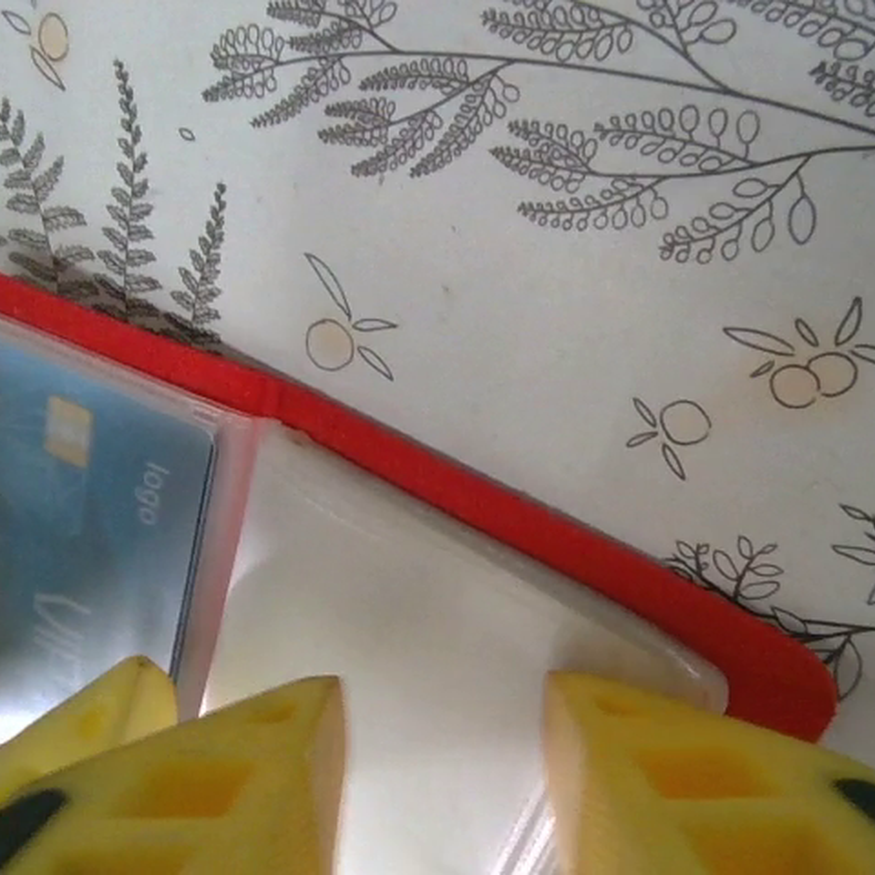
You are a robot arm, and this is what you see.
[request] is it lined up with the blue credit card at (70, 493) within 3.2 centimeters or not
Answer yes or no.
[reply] No
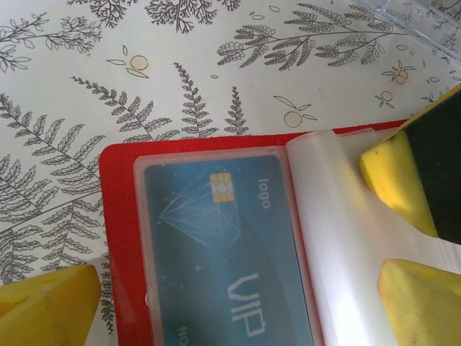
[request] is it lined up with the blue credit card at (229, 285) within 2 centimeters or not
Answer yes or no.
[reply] Yes
